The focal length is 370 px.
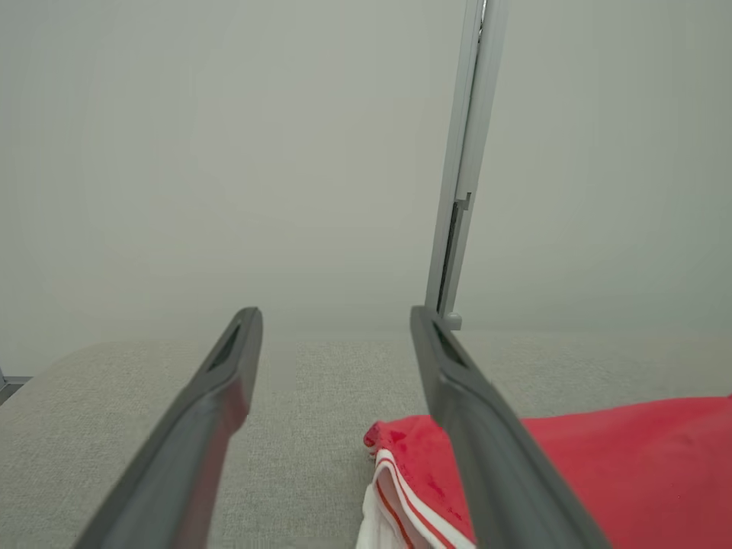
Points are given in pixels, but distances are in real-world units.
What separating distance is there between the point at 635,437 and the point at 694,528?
5.7cm

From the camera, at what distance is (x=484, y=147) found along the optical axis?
28.71 inches

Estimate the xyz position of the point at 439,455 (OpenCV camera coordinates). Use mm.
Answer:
(46, 114, 232)

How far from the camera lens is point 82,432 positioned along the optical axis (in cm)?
29.2

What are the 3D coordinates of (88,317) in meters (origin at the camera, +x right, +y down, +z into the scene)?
(-0.586, 0.090, 0.743)

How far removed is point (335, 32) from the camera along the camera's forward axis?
632 millimetres

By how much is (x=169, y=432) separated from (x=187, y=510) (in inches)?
0.56

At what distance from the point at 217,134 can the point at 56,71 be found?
0.898ft

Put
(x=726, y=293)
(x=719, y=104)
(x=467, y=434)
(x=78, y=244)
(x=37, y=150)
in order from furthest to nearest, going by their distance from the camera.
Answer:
(x=726, y=293) → (x=719, y=104) → (x=78, y=244) → (x=37, y=150) → (x=467, y=434)

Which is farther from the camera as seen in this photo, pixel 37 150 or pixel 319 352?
pixel 37 150

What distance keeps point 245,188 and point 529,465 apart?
0.713 meters

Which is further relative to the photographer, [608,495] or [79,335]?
[79,335]

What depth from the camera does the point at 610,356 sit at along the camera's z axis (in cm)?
46.1

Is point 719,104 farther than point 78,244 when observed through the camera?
Yes

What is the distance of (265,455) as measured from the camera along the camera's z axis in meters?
0.277

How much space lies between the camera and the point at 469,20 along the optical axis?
0.653 m

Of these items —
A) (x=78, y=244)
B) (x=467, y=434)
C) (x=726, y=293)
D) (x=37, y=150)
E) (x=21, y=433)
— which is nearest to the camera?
(x=467, y=434)

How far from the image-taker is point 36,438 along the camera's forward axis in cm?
28.5

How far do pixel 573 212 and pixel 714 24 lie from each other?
0.405 metres

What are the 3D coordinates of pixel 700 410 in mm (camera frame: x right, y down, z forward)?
(241, 98, 267)

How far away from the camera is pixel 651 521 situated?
0.201 meters

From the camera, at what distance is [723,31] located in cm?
69.7

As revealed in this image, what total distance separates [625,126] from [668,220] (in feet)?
0.797
